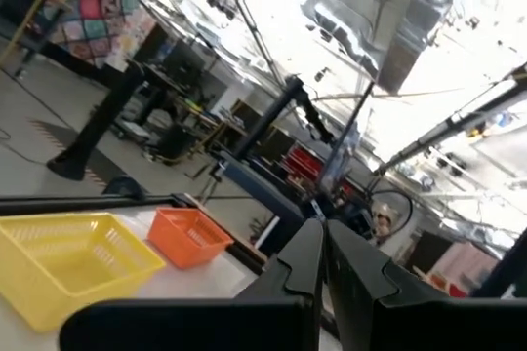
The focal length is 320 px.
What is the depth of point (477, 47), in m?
2.594
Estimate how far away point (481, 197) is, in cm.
400.0
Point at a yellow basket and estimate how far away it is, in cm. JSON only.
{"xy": [68, 261], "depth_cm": 38.2}
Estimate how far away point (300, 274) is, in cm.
6.7
